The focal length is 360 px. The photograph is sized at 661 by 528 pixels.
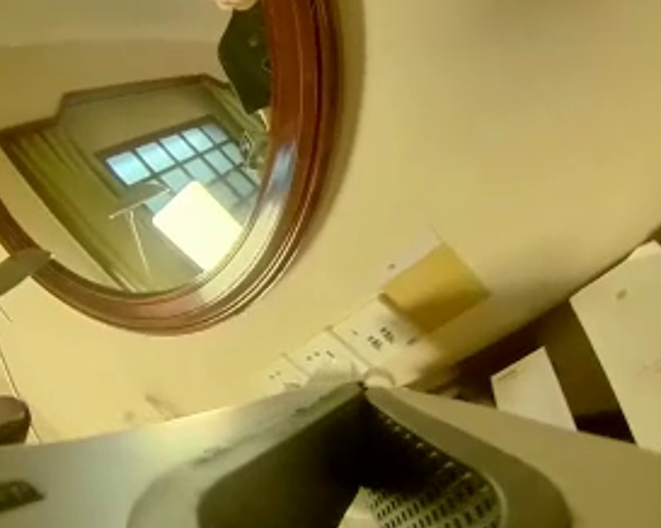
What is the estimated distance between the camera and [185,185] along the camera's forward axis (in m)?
0.428

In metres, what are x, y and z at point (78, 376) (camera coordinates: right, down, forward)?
(-0.620, 0.294, 0.820)

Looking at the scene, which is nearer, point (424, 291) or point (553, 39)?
point (553, 39)

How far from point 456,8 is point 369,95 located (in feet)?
0.388

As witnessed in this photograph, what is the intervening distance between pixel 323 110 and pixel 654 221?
0.385 meters

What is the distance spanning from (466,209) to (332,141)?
6.24 inches

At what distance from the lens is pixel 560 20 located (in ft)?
0.802

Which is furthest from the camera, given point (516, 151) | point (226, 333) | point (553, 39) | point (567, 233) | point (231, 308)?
point (226, 333)

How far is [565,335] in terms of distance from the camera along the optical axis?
352mm

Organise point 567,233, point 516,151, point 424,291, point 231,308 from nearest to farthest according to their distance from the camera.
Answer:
point 516,151
point 567,233
point 424,291
point 231,308

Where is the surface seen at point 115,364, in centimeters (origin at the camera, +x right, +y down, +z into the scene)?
(-45.4, 22.2, 72.6)

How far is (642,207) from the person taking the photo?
12.26 inches

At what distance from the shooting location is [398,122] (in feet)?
1.106

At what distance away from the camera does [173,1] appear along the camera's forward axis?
0.315 metres

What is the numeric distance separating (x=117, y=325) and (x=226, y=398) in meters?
0.231

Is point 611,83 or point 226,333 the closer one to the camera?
point 611,83

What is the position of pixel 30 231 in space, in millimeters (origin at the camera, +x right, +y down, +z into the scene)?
(-554, -40, 577)

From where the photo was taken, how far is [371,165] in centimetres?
36.8

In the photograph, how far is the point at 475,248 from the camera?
388mm

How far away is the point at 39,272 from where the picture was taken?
0.602m

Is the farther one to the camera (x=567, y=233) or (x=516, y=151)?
(x=567, y=233)

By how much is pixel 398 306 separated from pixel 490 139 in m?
0.231

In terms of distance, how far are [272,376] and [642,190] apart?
0.567 metres
